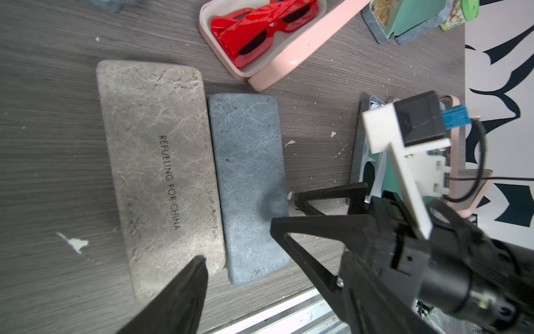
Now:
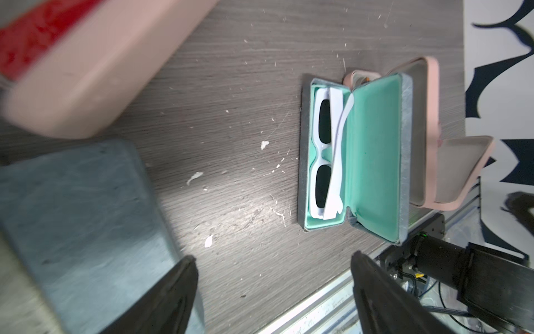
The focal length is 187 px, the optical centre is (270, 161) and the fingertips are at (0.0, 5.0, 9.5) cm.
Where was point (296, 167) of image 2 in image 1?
[350, 158]
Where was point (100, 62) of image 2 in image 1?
[318, 43]
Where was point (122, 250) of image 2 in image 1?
[263, 169]
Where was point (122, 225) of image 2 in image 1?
[267, 151]
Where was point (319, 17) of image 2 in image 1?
[375, 57]
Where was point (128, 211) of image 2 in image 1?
[271, 143]
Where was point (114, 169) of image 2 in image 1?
[270, 114]
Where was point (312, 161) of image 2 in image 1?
[363, 156]
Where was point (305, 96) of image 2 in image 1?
[363, 106]
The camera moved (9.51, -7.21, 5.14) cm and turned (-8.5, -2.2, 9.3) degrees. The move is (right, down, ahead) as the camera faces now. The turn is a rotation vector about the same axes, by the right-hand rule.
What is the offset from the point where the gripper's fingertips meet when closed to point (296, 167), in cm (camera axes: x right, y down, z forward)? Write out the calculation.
Same point in image 1: (350, 158)
Lens distortion: small
With the camera's turn undone = (350, 158) rotated by (8.5, 2.2, -9.3) degrees = (356, 116)
Parallax in x = 356 − 296 = 60 px
Pixels from centre = 356 − 270 = 86 px
Depth = (focal length × move right − pixels from centre × move ahead) ÷ parallax = (187 × 9.51 − 86 × 5.14) ÷ 60 = (1778.37 − 442.04) ÷ 60 = 1336.33 ÷ 60 = 22.3 cm
Right of the camera = (x − centre x) × depth ÷ focal length = (296 − 270) × 22.3 ÷ 187 = 3.1 cm
Down from the camera = (y − centre y) × depth ÷ focal length = (167 − 161) × 22.3 ÷ 187 = 0.7 cm
From the fingertips = (right, down, depth) − fingertips = (3.1, 0.7, 22.3) − (0.0, 5.0, 9.5) = (3.1, -4.3, 12.8) cm
Would the fingertips close on that exact spot? no
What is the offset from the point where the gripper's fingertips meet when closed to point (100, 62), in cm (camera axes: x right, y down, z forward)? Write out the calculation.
Same point in image 1: (318, 43)
Lens distortion: small
With the camera's turn undone = (318, 43) rotated by (8.5, 2.2, -9.3) degrees = (307, -10)
Parallax in x = 307 − 100 = 207 px
Pixels from centre = 307 − 270 = 37 px
Depth = (focal length × move right − pixels from centre × move ahead) ÷ parallax = (187 × 9.51 − 37 × 5.14) ÷ 207 = (1778.37 − 190.18) ÷ 207 = 1588.19 ÷ 207 = 7.7 cm
Right of the camera ≈ -7.0 cm
Down from the camera ≈ -3.8 cm
From the fingertips = (right, down, depth) − fingertips = (-7.0, -3.8, 7.7) − (0.0, 5.0, 9.5) = (-7.0, -8.8, -1.8) cm
Would the fingertips close on that exact spot? no
